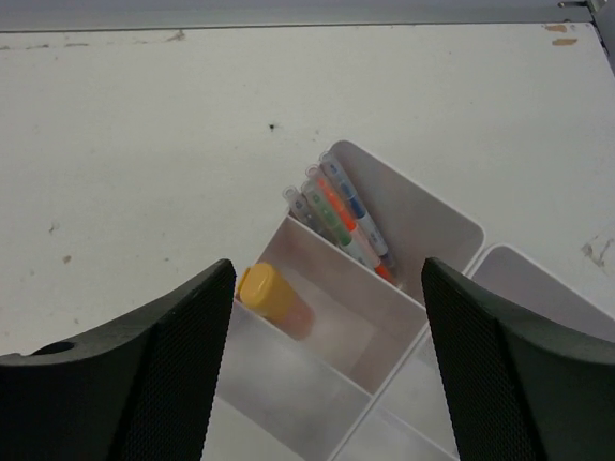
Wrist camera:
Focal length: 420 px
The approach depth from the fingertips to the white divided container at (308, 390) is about 1.1 cm.
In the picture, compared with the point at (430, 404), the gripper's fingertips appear higher.
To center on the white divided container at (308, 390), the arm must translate left.
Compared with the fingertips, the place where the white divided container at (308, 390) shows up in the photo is lower.
